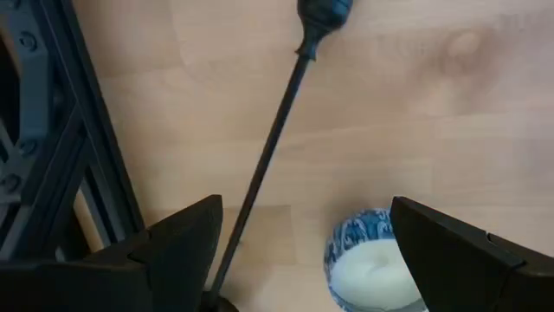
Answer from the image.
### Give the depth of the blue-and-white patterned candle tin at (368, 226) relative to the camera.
5.9 inches

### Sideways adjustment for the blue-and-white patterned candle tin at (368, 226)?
Right: 1.5 inches

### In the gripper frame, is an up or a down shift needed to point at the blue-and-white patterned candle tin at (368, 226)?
Down

